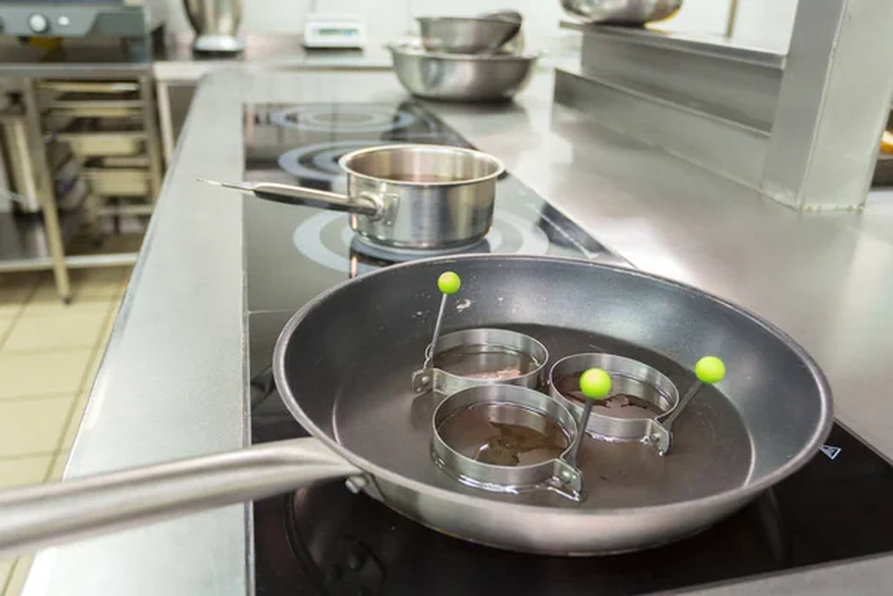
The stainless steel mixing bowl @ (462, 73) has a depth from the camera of 178.1 centimetres.
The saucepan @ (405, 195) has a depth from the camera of 104.7 centimetres.
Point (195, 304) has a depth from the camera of 97.1 centimetres.
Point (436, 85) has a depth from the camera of 181.4 centimetres.
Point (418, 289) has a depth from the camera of 93.8 centimetres.
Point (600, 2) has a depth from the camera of 163.1 centimetres.
